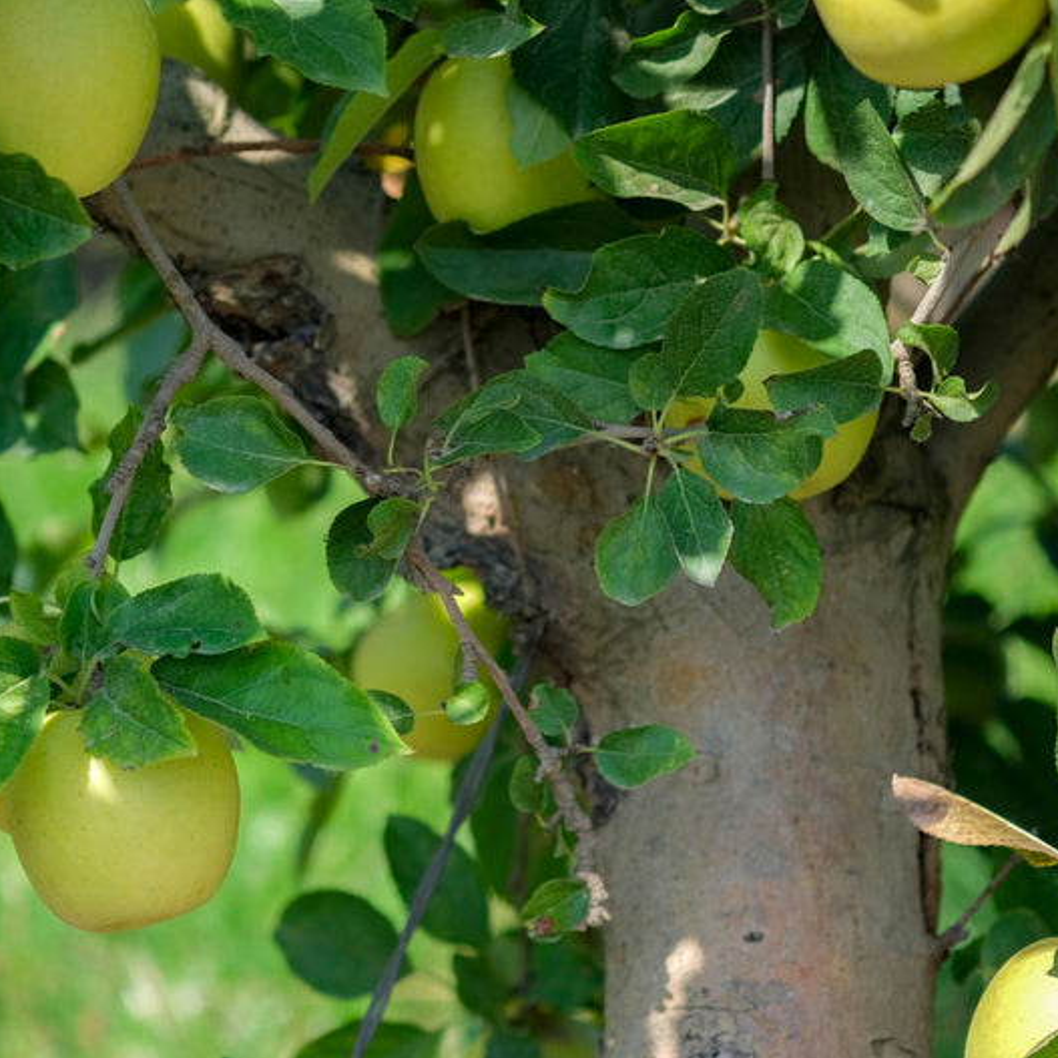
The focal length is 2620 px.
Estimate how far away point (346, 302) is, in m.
1.049
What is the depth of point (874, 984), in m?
0.971
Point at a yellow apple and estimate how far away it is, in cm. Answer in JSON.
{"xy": [43, 69], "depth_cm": 80.7}
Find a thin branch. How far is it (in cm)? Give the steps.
Position in the image: (237, 352)
Edges: (109, 191), (374, 492)
Apparent span = √((374 − 109)² + (492 − 191)²) = 401 px
True span ≈ 13.8 cm
Depth = focal length × true span ÷ apparent span = 2620 × 13.8 ÷ 401 = 90.2 cm
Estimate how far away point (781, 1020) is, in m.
0.950
